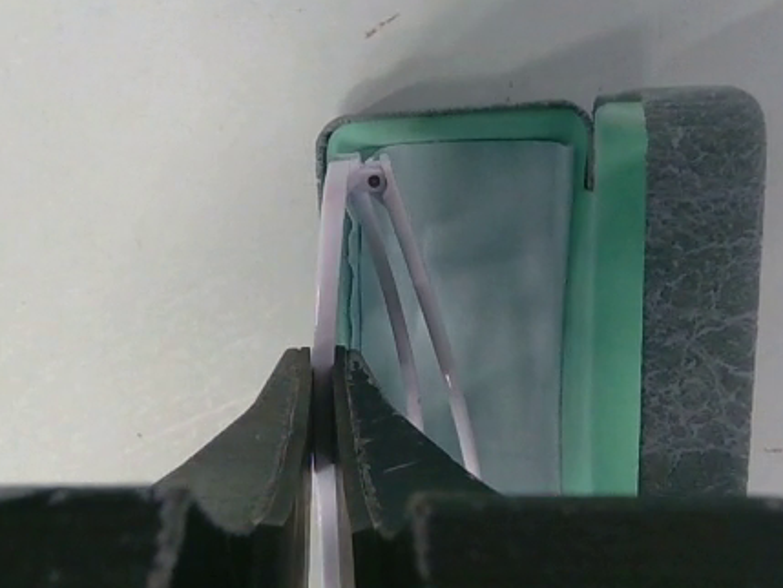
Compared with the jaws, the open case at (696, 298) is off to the right.
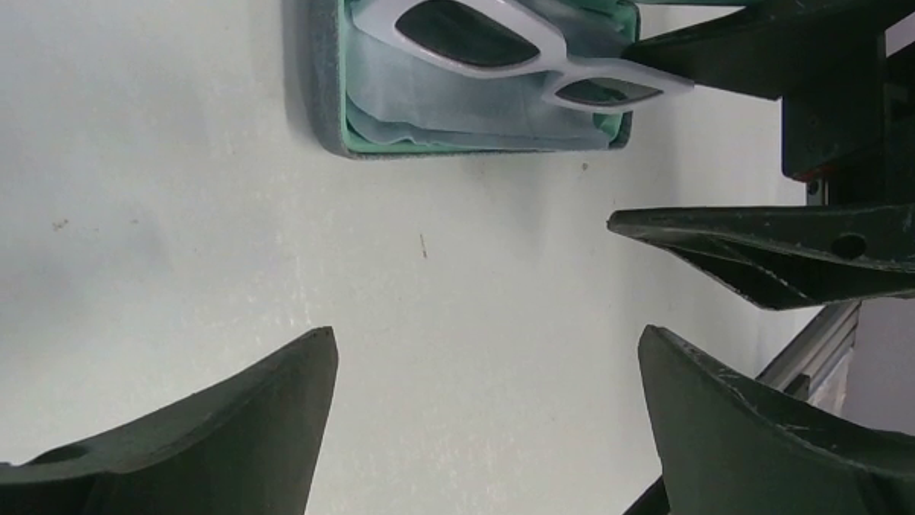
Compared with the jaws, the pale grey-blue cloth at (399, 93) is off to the left.
